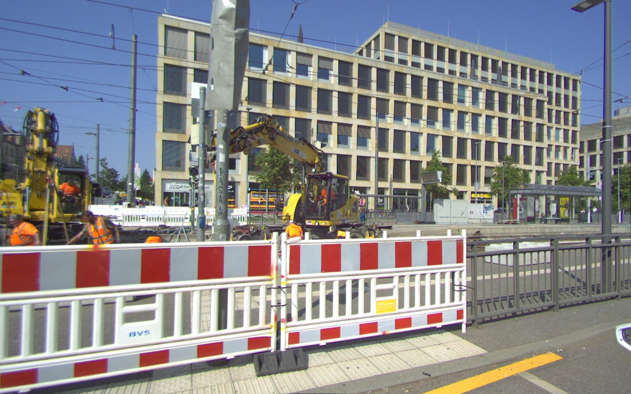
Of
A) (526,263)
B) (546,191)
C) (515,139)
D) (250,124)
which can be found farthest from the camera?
(515,139)

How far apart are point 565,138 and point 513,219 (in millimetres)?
65194

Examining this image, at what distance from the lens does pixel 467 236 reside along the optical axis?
54.9 ft

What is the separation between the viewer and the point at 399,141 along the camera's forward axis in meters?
43.0

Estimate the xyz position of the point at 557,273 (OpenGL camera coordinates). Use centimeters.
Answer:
(498, -148, -671)

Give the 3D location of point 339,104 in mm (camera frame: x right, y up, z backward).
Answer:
(209, 865, -3080)

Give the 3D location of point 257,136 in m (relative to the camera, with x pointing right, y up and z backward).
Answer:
(-1.85, 1.85, -9.86)

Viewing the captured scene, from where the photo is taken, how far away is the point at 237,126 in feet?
8.74

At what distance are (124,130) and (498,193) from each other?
42.1 m

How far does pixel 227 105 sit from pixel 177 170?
33246 millimetres

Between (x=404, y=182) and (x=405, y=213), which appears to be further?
(x=404, y=182)

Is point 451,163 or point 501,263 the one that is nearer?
point 501,263

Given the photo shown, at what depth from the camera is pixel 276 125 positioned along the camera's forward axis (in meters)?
11.0

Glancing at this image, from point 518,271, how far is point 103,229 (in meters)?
9.15

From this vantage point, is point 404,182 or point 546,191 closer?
point 546,191

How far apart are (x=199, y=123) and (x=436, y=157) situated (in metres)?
34.7

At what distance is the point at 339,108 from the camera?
3.06 metres

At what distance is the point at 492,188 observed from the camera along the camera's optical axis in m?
41.4

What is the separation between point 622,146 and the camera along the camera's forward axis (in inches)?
3004

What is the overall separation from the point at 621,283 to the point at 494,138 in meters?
50.3

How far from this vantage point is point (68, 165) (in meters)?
11.5

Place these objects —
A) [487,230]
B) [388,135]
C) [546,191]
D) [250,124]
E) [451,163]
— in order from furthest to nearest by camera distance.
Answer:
[451,163], [388,135], [546,191], [487,230], [250,124]

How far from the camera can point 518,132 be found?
51.5 metres
